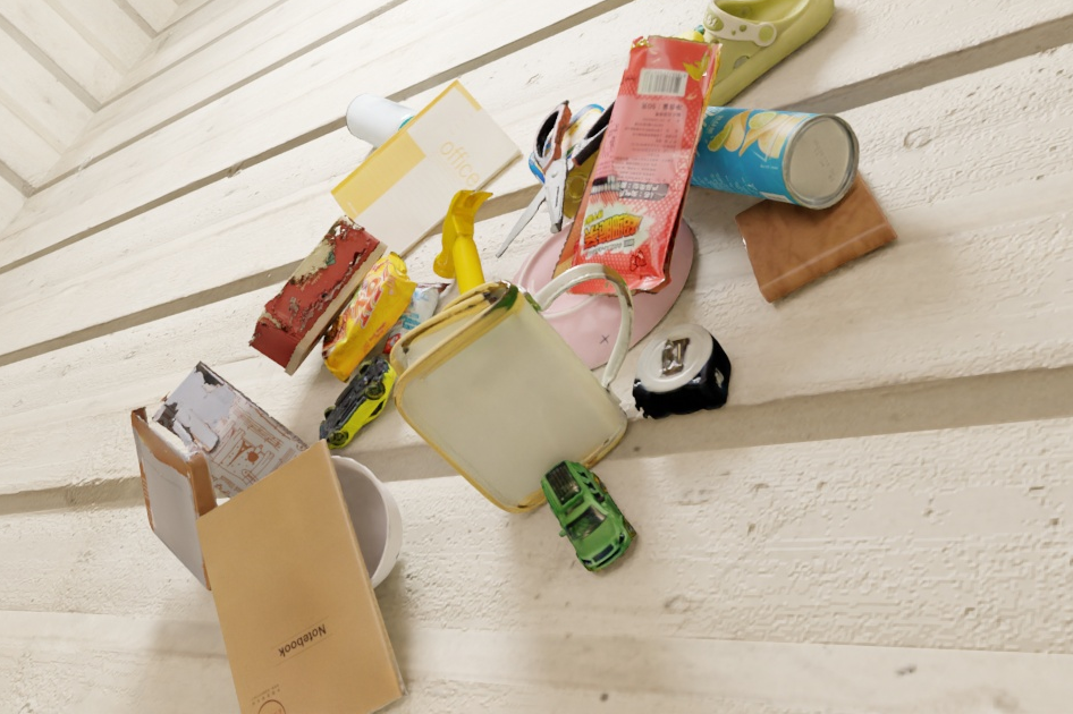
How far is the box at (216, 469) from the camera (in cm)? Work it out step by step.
Opposite edges: (255, 403), (155, 535)
Physical size ~ 15.4 cm
Size in the image = sqrt((255 - 155)**2 + (535 - 403)**2) = 166 px
Focal length ~ 1040 px
Depth = focal length * physical size / size in the image = 1040 * 15.4 / 166 = 96.5 cm
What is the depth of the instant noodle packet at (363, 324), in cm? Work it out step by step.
Opposite edges: (404, 262), (331, 372)
Physical size ~ 13.6 cm
Size in the image = sqrt((404 - 331)**2 + (372 - 262)**2) = 132 px
Depth = focal length * physical size / size in the image = 1040 * 13.6 / 132 = 107.2 cm
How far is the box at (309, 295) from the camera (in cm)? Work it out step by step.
Opposite edges: (363, 228), (267, 357)
Physical size ~ 17.4 cm
Size in the image = sqrt((363 - 267)**2 + (357 - 228)**2) = 161 px
Depth = focal length * physical size / size in the image = 1040 * 17.4 / 161 = 112.4 cm
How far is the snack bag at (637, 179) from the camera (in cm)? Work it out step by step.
Opposite edges: (685, 38), (627, 286)
Physical size ~ 20.2 cm
Size in the image = sqrt((685 - 627)**2 + (286 - 38)**2) = 255 px
Depth = focal length * physical size / size in the image = 1040 * 20.2 / 255 = 82.4 cm
